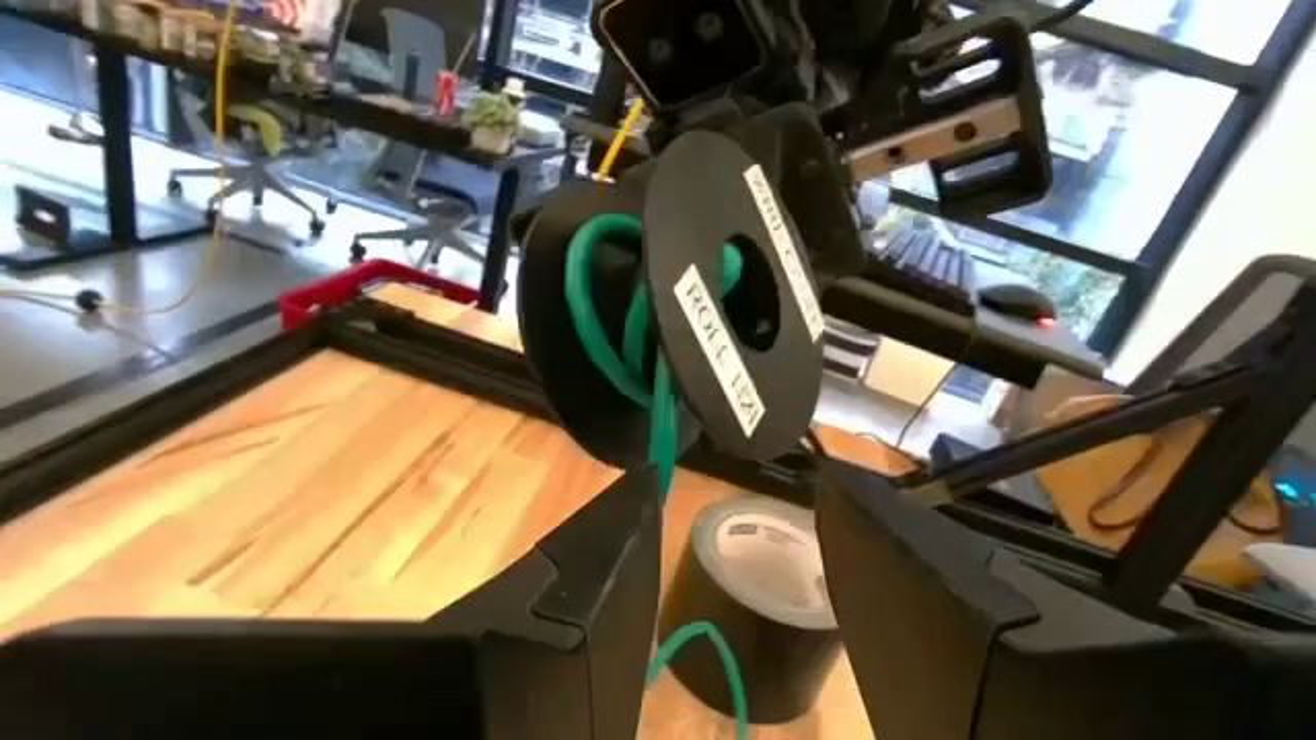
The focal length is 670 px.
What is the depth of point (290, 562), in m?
0.37
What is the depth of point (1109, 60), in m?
3.00
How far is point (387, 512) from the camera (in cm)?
42.4
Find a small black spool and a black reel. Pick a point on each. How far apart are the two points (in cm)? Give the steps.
Small black spool: at (702, 206), depth: about 12.6 cm
Black reel: at (737, 342), depth: about 12.8 cm
Difference across the image: about 2.7 cm
Depth difference = 12.8 - 12.6 = 0.2 cm
Distance = sqrt(difference across the image^2 + depth difference^2) = sqrt(2.7^2 + 0.2^2) = 2.7 cm
